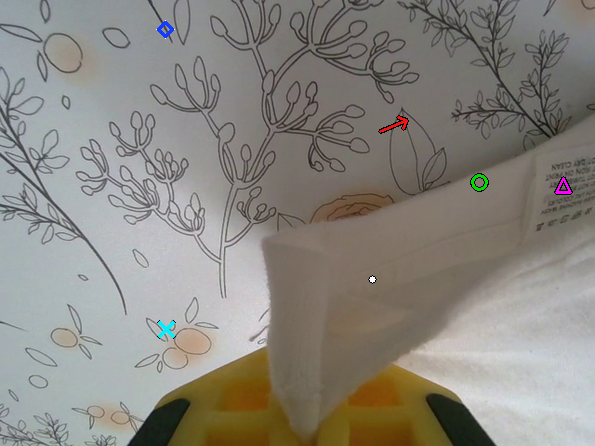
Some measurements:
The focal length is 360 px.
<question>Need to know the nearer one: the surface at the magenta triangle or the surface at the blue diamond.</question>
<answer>The surface at the blue diamond.</answer>
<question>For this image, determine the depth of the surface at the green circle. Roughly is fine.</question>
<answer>110 mm.</answer>
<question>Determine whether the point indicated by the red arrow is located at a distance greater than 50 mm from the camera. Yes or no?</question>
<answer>Yes.</answer>
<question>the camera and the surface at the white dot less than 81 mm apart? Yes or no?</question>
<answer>No.</answer>
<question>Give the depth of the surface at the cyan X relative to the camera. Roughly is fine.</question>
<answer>124 mm.</answer>
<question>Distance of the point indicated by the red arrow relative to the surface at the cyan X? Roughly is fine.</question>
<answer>103 mm.</answer>
